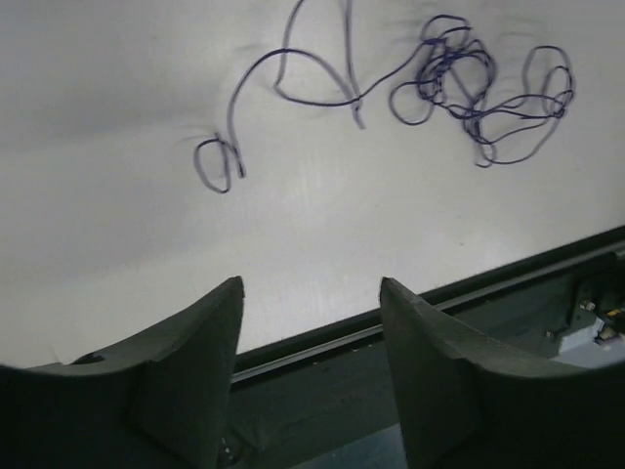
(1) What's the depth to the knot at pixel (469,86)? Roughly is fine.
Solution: 28 cm
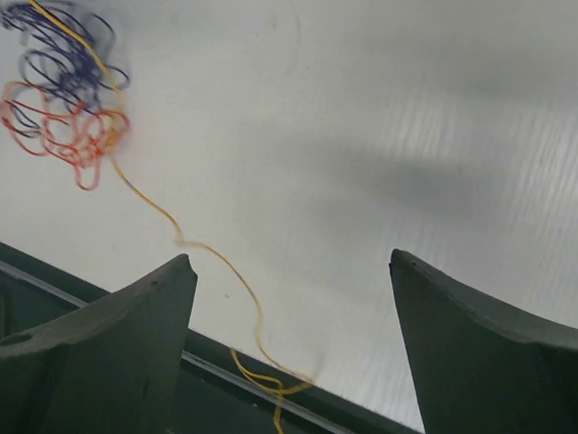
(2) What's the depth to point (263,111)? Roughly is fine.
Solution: 25 cm
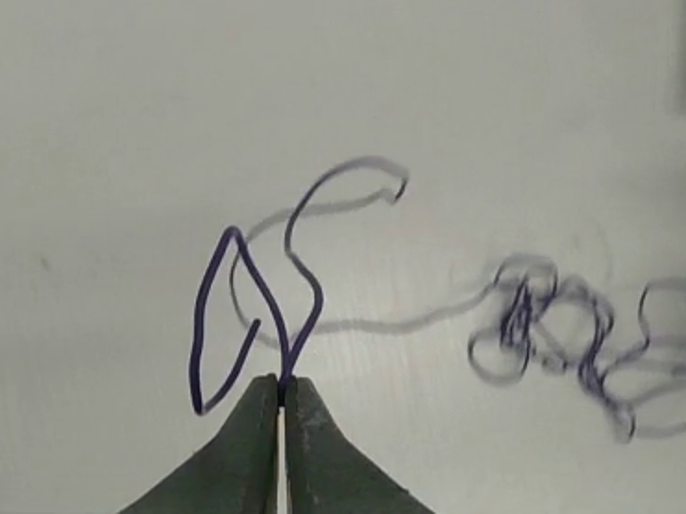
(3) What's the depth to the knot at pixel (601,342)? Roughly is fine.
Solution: 43 cm
